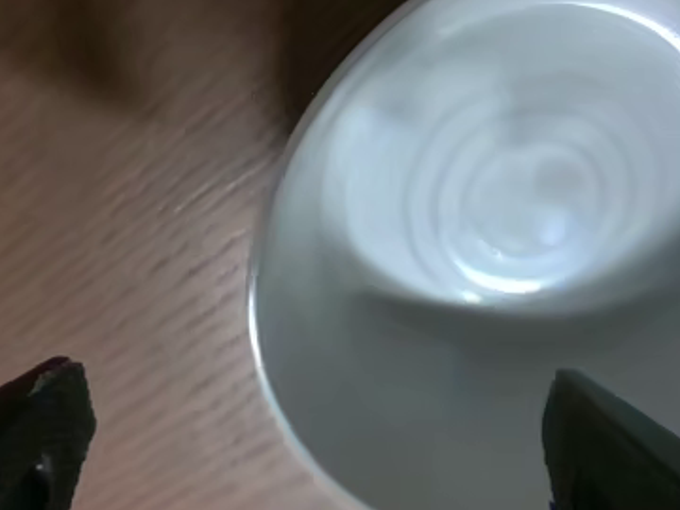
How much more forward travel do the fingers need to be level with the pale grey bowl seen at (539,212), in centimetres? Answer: The pale grey bowl seen at (539,212): 5.2 cm.
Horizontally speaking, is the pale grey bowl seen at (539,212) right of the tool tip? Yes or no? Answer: yes
